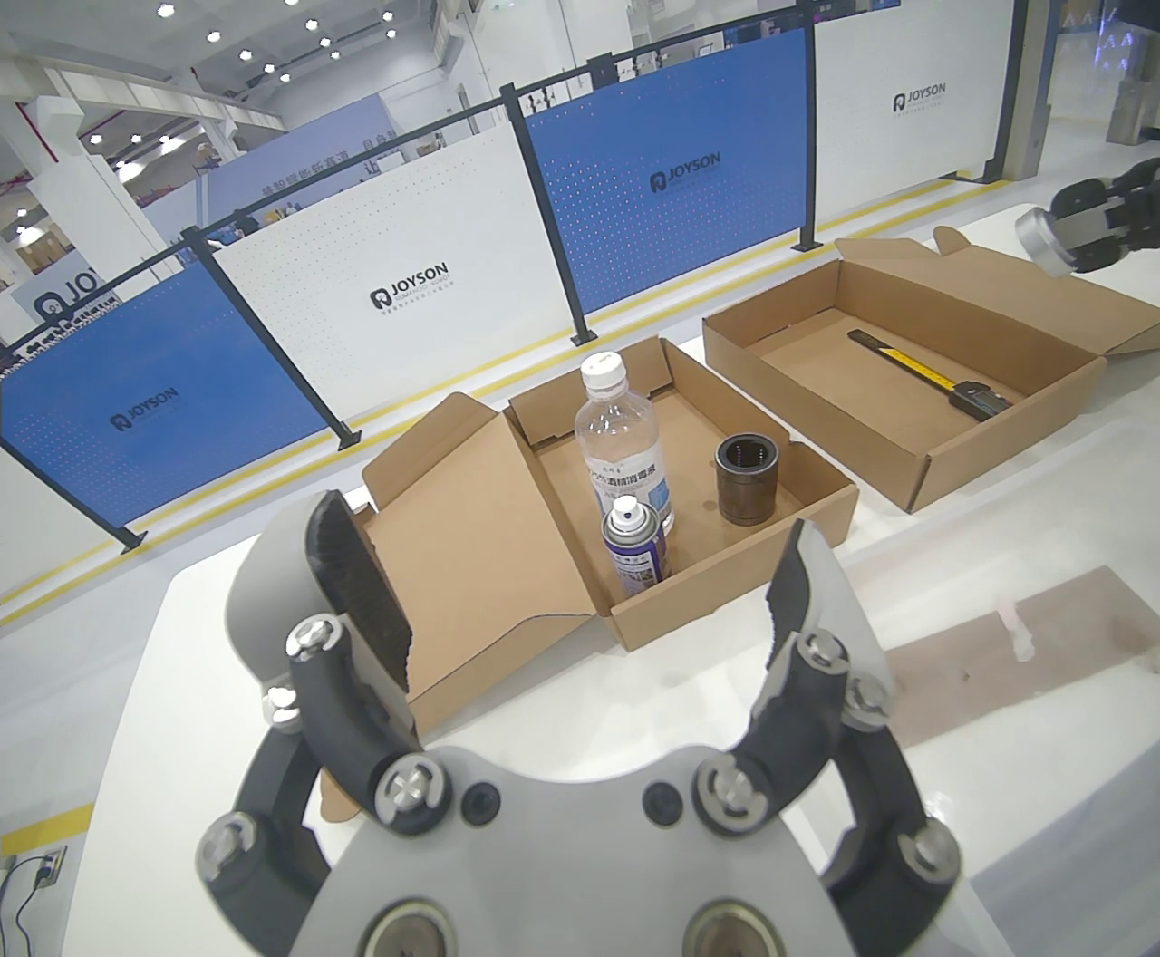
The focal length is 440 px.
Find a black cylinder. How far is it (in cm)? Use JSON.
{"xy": [746, 478], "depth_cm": 35.2}
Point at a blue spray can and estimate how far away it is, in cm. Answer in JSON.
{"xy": [634, 545], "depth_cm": 30.4}
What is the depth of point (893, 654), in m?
0.293
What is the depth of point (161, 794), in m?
0.372
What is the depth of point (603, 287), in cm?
238.4
